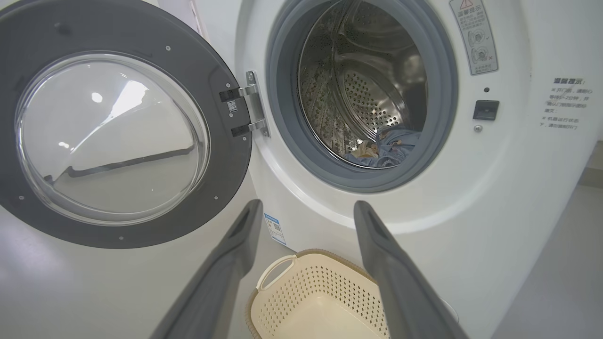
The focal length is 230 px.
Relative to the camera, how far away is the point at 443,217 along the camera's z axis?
323 mm

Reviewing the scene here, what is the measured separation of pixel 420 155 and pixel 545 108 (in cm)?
13.6

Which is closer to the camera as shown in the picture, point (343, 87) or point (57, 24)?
point (57, 24)

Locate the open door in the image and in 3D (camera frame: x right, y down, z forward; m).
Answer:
[118, 122], at (-0.284, -0.072, 0.352)

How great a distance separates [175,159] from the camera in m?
0.428

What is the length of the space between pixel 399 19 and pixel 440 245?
313 mm

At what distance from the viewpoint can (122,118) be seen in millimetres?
353

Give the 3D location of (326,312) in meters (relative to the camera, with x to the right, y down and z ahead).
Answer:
(0.061, 0.327, 0.515)

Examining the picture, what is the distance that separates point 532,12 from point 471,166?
0.166 metres

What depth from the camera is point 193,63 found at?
393 mm

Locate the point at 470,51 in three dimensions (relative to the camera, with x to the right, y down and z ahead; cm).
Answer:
(17.8, -12.2, 23.1)

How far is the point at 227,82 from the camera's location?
43.1 centimetres

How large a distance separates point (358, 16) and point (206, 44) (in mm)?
386

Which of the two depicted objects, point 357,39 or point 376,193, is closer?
point 376,193

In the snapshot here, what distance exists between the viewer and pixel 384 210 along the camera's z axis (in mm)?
405

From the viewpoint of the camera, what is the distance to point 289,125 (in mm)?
475

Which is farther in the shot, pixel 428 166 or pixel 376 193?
pixel 376 193

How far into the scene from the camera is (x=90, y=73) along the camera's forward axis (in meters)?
0.325
